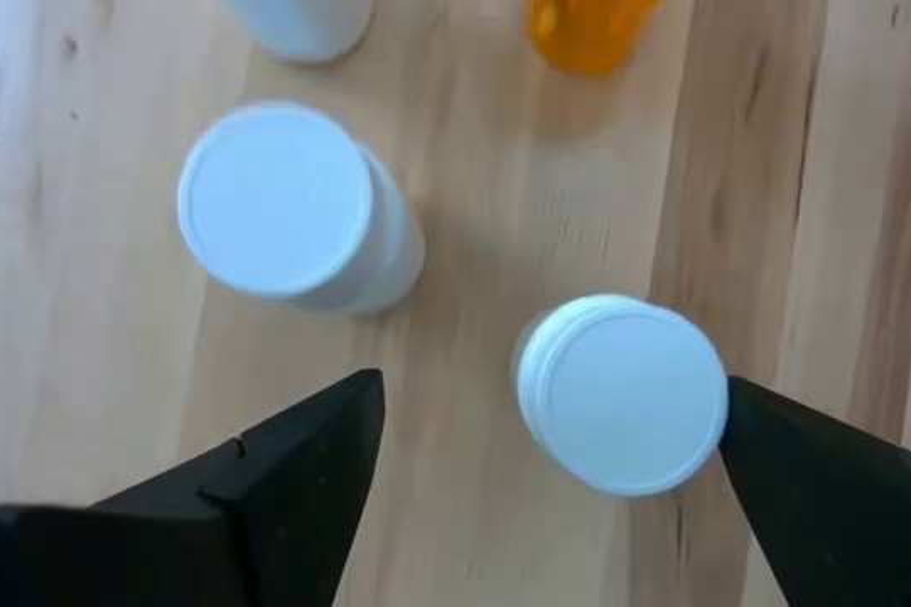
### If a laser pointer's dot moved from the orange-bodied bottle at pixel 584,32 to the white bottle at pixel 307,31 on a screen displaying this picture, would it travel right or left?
left

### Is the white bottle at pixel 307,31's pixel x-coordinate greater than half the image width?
no

